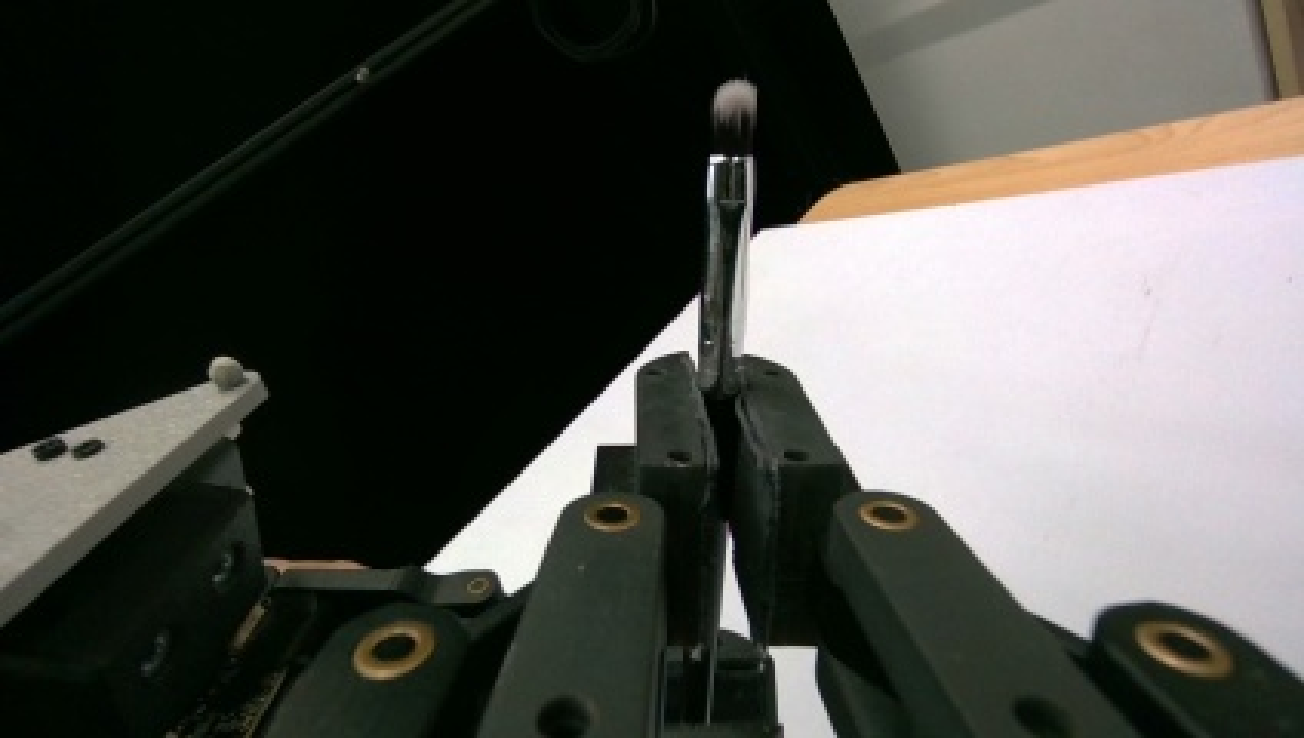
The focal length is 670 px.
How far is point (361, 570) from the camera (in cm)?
15.7
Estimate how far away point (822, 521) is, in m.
0.078
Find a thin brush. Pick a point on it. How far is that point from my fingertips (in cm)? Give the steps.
Where the fingertips would meet: at (703, 407), depth ~ 11.2 cm
Thin brush: at (730, 173), depth ~ 9.0 cm
Ahead = object depth - fingertip depth = 9.0 - 11.2 = -2.2 cm
Right of the fingertips ~ 0.2 cm
Down from the fingertips ~ -3.3 cm
Distance = sqrt(ahead**2 + right**2 + down**2) = sqrt((-2.2)**2 + 0.2**2 + (-3.3)**2) = 4.0 cm
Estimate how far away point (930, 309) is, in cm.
38.7
